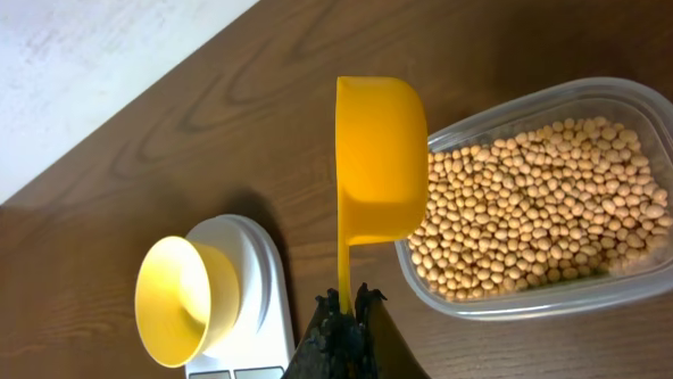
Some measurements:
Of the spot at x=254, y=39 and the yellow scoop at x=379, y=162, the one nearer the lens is the yellow scoop at x=379, y=162.
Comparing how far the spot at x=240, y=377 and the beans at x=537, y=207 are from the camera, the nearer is the beans at x=537, y=207.
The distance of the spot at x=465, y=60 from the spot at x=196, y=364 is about 408 mm.
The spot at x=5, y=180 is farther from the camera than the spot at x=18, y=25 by 334 mm.
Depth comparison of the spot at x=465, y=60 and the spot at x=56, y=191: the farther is the spot at x=56, y=191.
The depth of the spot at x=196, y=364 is 399 mm.
